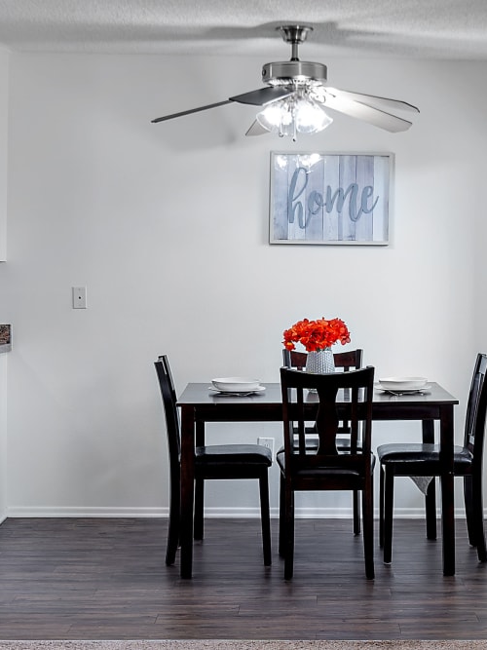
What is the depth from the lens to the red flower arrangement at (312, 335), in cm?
415.6
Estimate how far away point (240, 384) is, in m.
4.234
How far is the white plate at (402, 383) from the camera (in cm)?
434.0
